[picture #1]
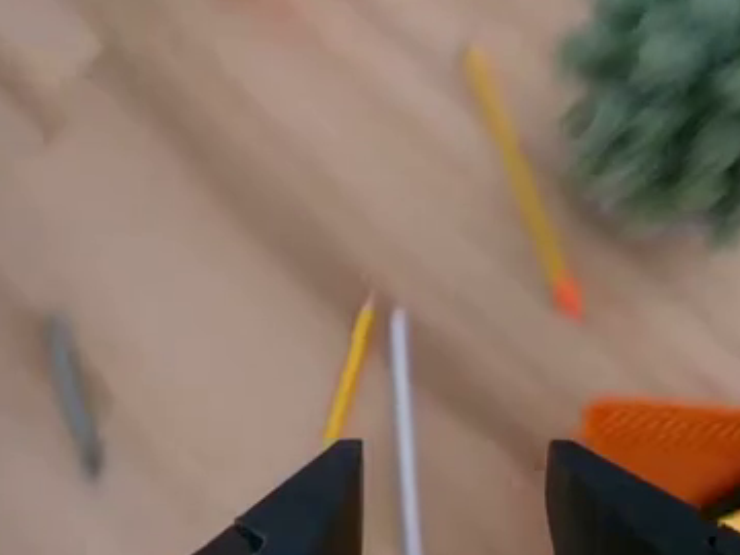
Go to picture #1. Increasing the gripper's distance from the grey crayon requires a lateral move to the right.
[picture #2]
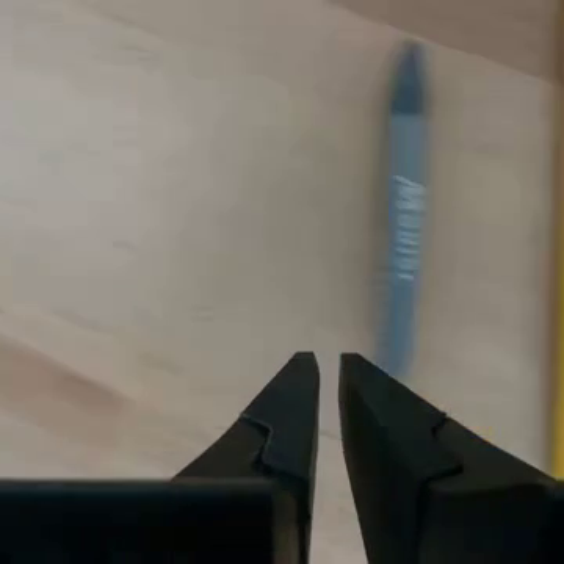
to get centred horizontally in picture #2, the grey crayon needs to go left.
